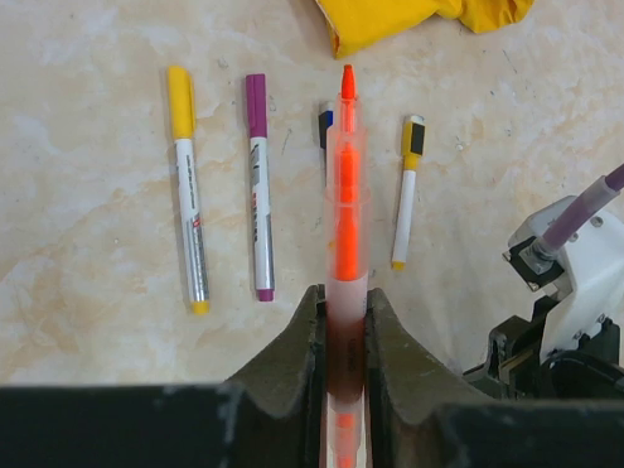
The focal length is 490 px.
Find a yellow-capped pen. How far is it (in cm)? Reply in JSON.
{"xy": [414, 124], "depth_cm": 35.4}
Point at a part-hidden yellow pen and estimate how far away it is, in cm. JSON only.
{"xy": [182, 91], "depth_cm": 27.9}
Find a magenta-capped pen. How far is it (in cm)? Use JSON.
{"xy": [255, 82], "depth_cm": 29.9}
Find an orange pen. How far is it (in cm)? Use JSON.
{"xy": [347, 186], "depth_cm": 9.6}
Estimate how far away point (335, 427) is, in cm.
13.7
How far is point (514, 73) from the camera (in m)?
0.425
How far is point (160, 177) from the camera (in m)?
0.279
